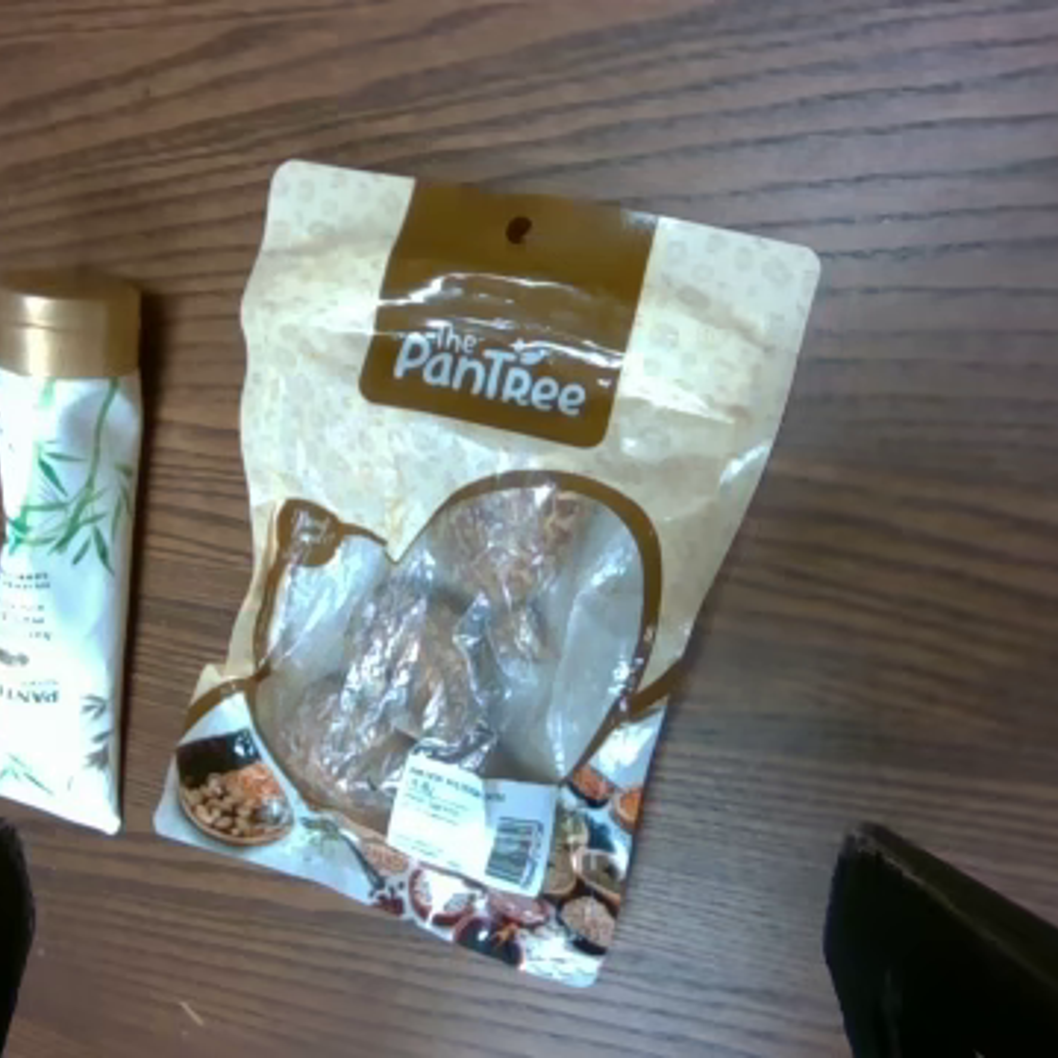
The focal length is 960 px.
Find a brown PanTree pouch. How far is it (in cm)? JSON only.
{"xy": [527, 348], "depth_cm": 26.1}
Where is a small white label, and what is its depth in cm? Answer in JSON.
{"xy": [468, 824], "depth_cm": 28.8}
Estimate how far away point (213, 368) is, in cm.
32.7
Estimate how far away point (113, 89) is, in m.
0.321
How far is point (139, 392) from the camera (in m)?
0.322
